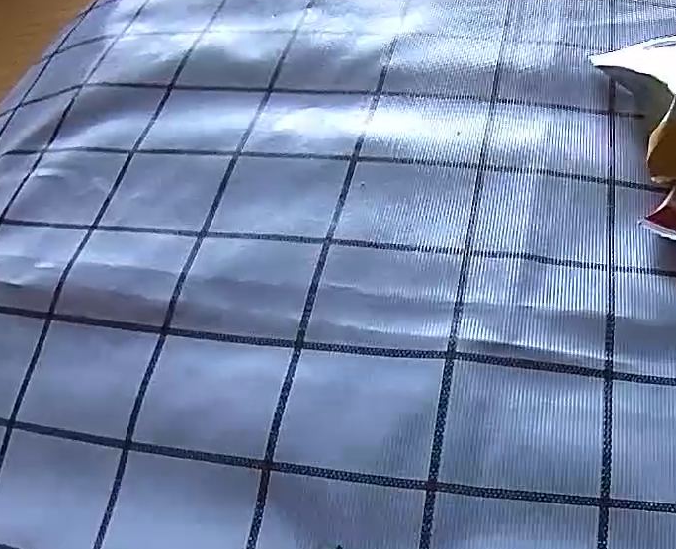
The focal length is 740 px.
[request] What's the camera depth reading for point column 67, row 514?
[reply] around 18.0cm
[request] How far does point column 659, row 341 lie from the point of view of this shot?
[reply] around 18.1cm
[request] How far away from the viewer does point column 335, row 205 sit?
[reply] around 22.9cm
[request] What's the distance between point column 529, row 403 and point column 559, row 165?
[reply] around 8.6cm
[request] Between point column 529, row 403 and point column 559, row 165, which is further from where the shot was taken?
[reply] point column 559, row 165
